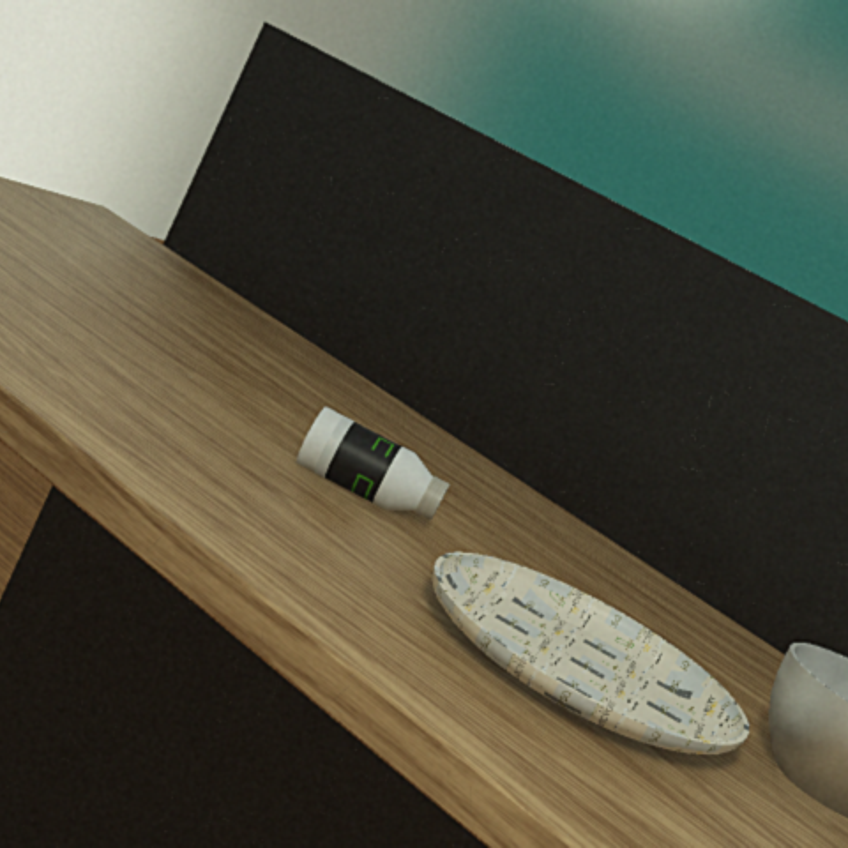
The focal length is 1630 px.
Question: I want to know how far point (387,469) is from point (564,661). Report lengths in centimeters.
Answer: 21.2

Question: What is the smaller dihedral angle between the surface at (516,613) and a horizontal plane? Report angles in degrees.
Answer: 0

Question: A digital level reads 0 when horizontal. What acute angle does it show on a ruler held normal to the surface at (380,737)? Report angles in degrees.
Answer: 0

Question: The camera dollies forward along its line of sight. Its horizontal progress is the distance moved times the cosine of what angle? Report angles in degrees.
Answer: 11

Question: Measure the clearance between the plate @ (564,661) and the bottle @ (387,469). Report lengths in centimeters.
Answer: 7.7

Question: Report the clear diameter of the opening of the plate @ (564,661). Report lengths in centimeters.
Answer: 21.3

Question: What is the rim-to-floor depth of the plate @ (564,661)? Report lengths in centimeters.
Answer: 1.8

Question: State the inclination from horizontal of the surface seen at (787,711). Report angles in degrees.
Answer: 75

